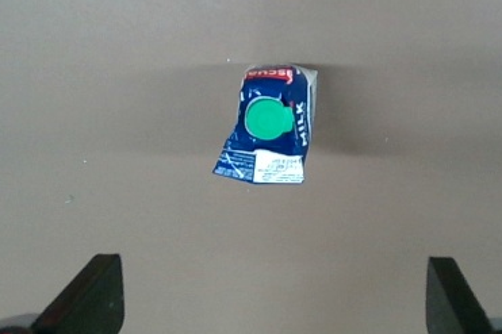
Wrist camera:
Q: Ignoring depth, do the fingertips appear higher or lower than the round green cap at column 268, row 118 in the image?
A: In the image, the fingertips appear lower than the round green cap at column 268, row 118.
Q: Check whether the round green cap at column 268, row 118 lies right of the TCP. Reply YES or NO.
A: NO
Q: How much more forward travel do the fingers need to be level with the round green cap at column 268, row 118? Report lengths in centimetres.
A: Looking down the gripper's axis, the fingertips are behind the round green cap at column 268, row 118 by 23.5 cm.
